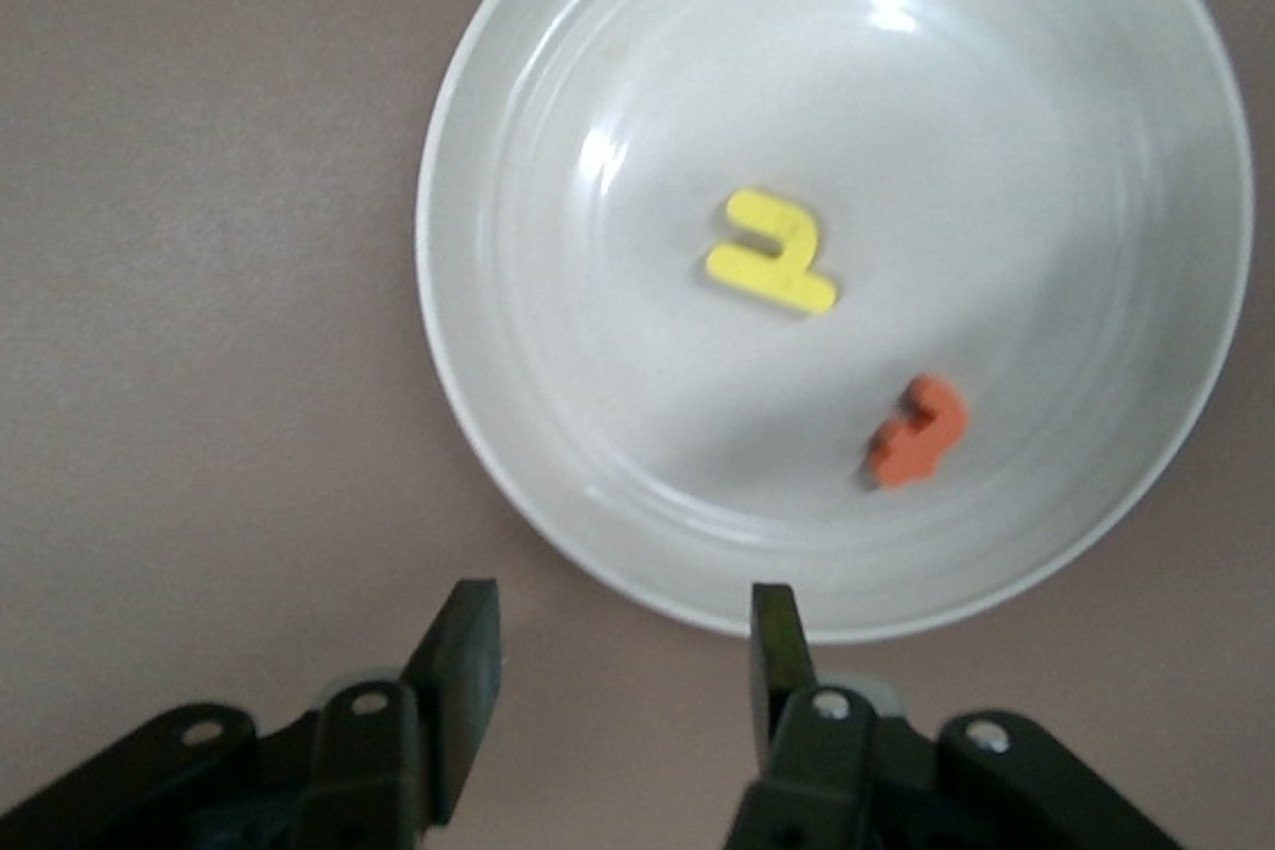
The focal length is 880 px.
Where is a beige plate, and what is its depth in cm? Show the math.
Position in the image: (1043, 107)
Endpoints: (417, 220), (1253, 220)
Span in the image = 1253 - 417 = 836 px
True span ≈ 19.7 cm
Depth = focal length · true span / span in the image = 880 · 19.7 / 836 = 20.7 cm
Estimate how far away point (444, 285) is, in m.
0.20
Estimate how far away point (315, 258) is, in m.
0.23
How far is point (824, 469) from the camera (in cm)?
23.8
